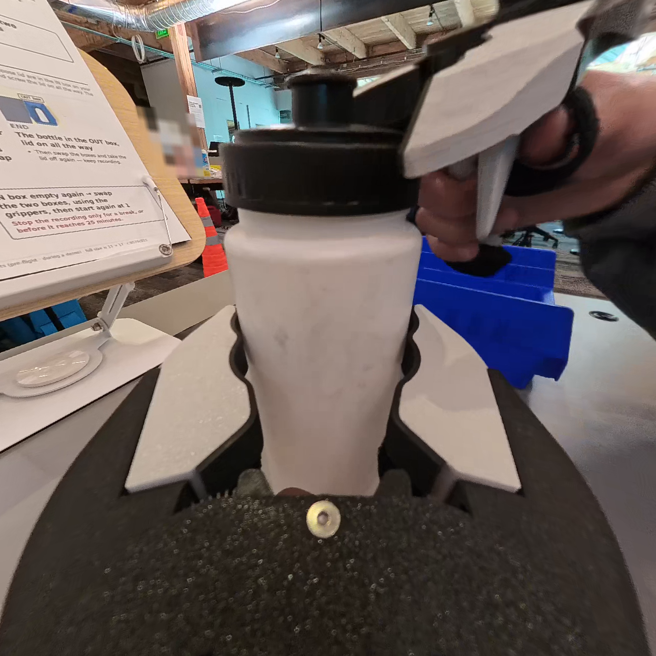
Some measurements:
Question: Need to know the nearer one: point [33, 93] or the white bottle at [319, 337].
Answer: the white bottle at [319, 337]

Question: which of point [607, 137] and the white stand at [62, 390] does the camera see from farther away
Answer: the white stand at [62, 390]

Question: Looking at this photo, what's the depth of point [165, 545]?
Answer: 46 mm

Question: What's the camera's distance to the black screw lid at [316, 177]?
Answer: 67 mm

